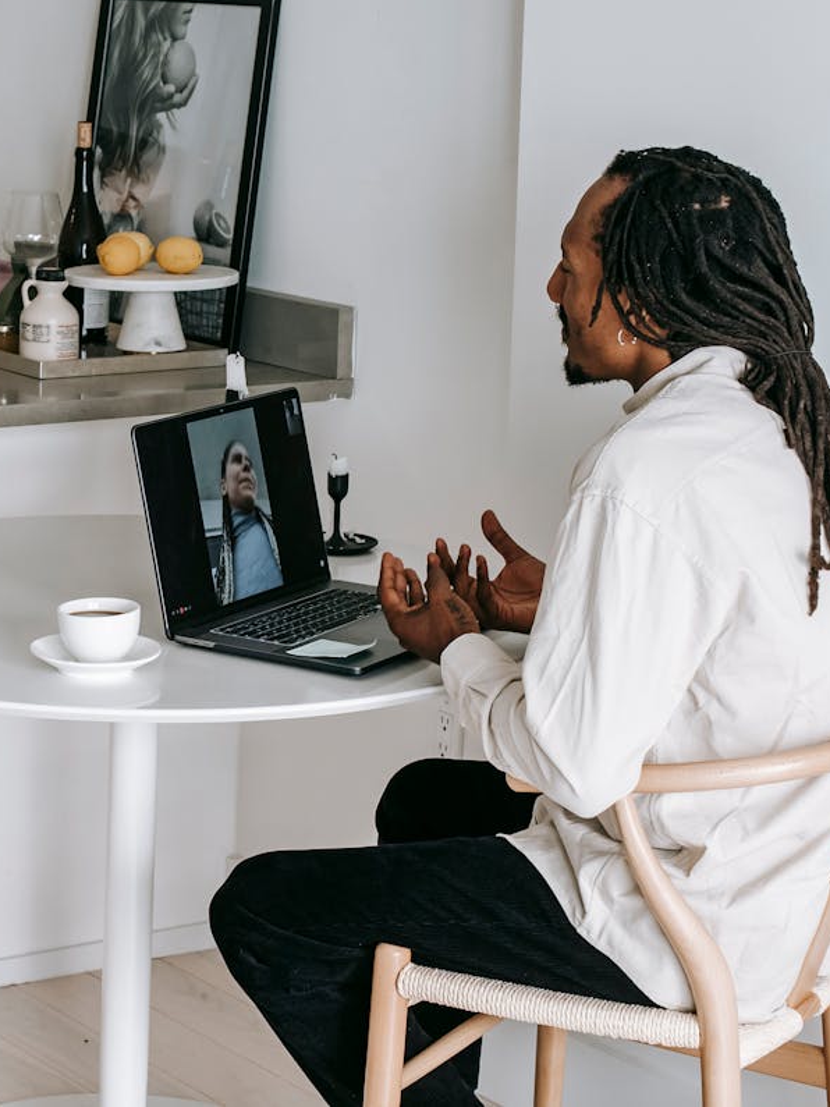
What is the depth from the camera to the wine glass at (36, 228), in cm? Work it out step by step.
Edges: (44, 192), (30, 275)
Actual span across the view ≈ 15.3 cm
Span in the image = √((44 − 30)² + (275 − 192)²) = 84 px
Focal length ≈ 1700 px
Depth = focal length × actual span ÷ span in the image = 1700 × 15.3 ÷ 84 = 309.6 cm
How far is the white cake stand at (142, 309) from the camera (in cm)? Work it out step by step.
Edges: (67, 281), (238, 281)
Actual span across the view ≈ 29.1 cm
Span in the image = 238 − 67 = 171 px
Depth = focal length × actual span ÷ span in the image = 1700 × 29.1 ÷ 171 = 289.3 cm
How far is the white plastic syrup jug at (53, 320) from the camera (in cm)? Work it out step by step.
Edges: (49, 266), (49, 362)
Actual span across the view ≈ 15.8 cm
Span in the image = 362 − 266 = 96 px
Depth = focal length × actual span ÷ span in the image = 1700 × 15.8 ÷ 96 = 279.8 cm
